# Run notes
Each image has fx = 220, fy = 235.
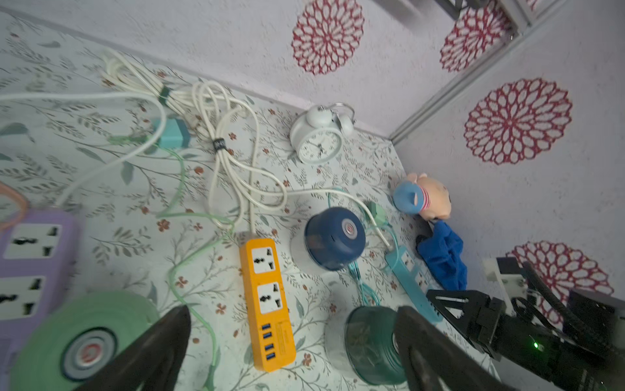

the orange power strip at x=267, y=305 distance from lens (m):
0.30
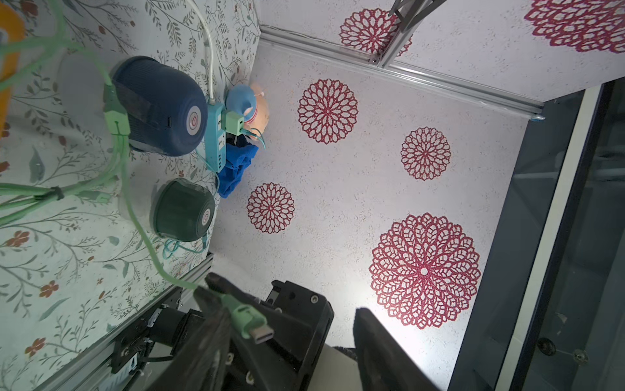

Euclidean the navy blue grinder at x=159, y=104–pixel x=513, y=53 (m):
0.83
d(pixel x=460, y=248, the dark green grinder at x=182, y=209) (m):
0.89
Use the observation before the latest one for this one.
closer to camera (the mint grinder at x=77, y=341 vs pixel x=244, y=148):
mint grinder at x=77, y=341
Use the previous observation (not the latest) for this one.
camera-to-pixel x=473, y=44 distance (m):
0.58
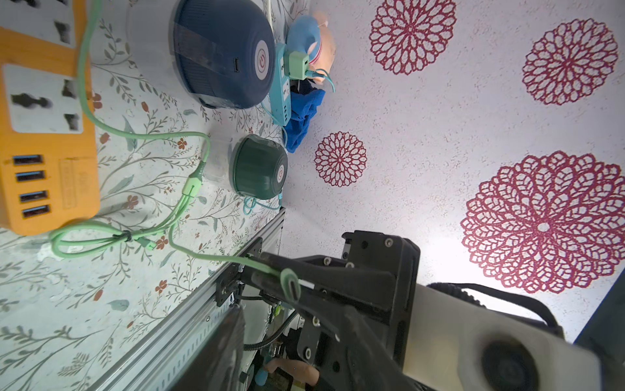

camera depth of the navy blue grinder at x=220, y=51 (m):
0.17
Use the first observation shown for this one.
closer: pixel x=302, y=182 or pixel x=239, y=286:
pixel x=239, y=286
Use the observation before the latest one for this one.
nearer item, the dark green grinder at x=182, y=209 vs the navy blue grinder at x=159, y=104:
navy blue grinder
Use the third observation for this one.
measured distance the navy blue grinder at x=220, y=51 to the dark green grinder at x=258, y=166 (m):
0.14
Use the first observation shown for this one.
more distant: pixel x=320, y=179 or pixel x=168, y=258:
pixel x=320, y=179
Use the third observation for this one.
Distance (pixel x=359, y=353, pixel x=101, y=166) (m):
0.24
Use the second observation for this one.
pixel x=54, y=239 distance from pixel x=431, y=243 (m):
0.93
